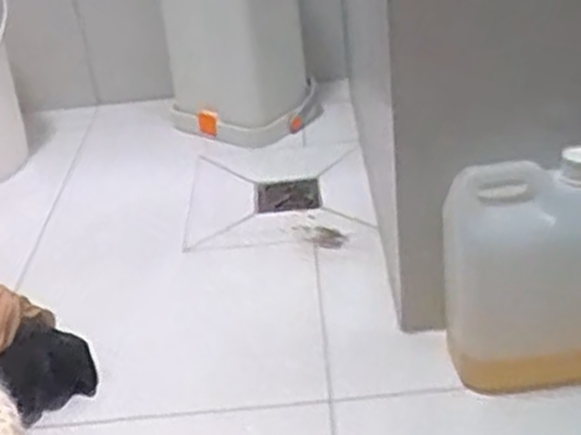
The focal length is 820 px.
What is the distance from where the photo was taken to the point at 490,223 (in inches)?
30.85

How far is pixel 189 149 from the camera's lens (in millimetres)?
1379

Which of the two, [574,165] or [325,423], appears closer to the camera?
[574,165]

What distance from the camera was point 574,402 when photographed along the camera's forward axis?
809mm

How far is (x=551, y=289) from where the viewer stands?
795 mm

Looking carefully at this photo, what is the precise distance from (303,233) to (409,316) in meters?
0.24

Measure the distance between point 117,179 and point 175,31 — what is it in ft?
0.88

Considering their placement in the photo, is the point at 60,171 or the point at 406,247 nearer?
the point at 406,247

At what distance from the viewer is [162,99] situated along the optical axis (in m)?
1.45

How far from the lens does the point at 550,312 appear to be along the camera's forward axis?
0.81 meters

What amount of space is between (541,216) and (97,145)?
91.4cm

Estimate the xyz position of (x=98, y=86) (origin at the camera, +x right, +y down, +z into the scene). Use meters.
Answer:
(-0.350, -0.240, 1.491)

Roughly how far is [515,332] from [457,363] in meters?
0.07

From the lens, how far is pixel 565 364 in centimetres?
81.8

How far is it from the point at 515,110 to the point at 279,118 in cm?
36.6

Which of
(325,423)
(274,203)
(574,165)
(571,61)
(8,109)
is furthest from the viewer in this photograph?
(8,109)

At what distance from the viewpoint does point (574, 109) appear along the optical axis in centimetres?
110.2

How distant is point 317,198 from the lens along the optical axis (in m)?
1.22

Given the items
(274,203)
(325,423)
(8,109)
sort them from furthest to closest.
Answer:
1. (8,109)
2. (274,203)
3. (325,423)

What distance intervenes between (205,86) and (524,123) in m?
0.53

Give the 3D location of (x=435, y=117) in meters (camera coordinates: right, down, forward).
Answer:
(0.224, -0.156, 1.270)

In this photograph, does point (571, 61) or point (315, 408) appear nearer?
point (315, 408)

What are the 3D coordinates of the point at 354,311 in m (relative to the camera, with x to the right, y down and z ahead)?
(0.078, 0.116, 1.005)
